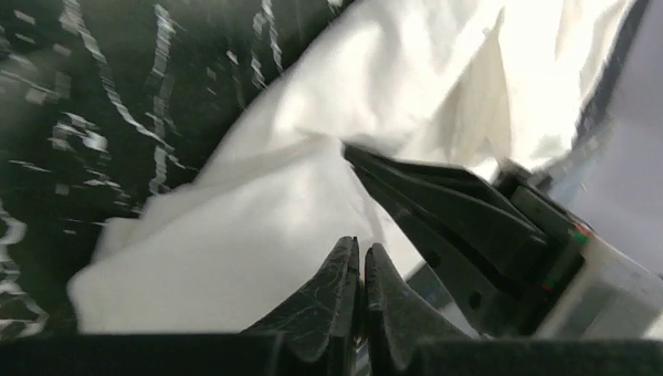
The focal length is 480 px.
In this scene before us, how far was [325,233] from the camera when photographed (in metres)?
0.209

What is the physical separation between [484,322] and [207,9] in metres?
0.176

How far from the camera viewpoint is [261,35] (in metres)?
0.226

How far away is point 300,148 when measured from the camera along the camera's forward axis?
0.236 meters

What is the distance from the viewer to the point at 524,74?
0.306m

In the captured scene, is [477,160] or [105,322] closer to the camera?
[105,322]

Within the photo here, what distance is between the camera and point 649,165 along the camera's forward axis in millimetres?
714

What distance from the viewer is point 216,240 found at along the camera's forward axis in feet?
0.664

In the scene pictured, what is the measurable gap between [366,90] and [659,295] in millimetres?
161

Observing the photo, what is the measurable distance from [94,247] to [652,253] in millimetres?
865

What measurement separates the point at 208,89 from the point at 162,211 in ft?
0.194

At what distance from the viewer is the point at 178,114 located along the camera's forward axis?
0.219 m

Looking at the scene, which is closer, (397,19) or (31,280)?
(31,280)

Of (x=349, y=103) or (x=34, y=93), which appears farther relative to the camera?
(x=349, y=103)

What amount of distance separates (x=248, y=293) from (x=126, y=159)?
0.259ft

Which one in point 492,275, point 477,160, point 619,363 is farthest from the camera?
point 477,160

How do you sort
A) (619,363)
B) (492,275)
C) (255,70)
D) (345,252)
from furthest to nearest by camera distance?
(255,70) > (492,275) > (345,252) > (619,363)

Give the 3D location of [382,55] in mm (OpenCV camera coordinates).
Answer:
(27, -68, 244)

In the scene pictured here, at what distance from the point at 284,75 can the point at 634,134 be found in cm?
68.4

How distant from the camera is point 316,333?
0.075m

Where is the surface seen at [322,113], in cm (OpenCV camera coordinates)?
(-0.4, -3.8, 24.3)

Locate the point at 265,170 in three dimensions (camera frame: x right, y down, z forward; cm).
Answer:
(-3.0, -0.8, 22.2)

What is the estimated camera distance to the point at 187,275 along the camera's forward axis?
7.98 inches
